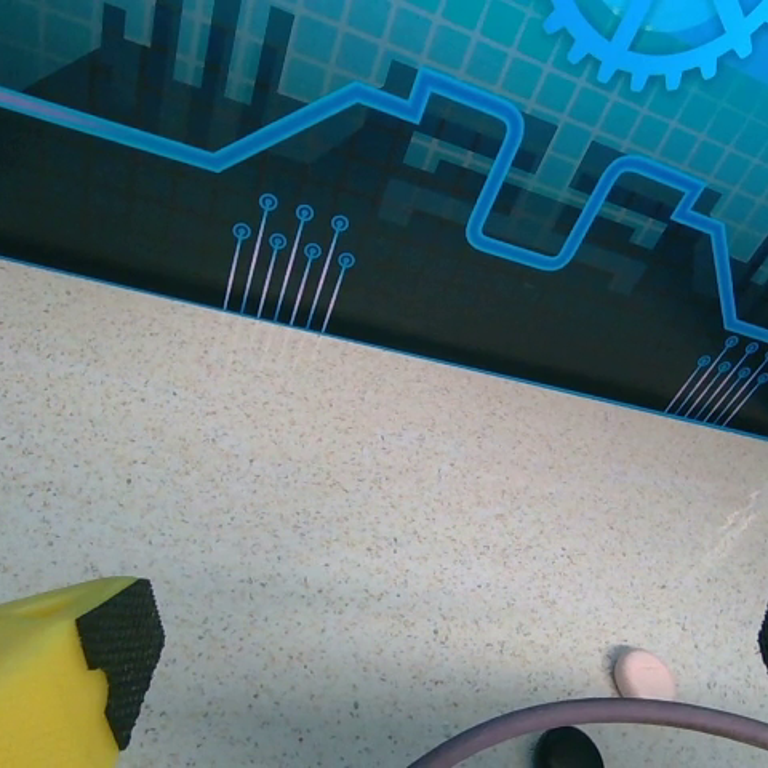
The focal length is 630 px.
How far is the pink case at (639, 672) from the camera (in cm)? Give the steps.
Real size ≈ 4.8 cm
Opposite edges: (613, 670), (671, 675)
Size in pixels = sqrt((671 - 613)^2 + (675 - 670)^2) = 58 px
Depth = focal length * real size / size in pixels = 630 * 4.8 / 58 = 52.1 cm
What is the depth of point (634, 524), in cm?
66.1
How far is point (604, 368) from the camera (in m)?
0.835
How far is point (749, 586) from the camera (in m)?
0.656
